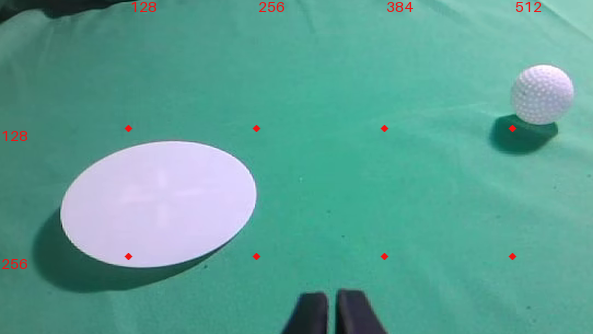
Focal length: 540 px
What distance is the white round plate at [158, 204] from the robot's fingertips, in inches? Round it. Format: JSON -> {"answer_in": 10}
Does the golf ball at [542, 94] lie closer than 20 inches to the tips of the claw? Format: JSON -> {"answer": true}
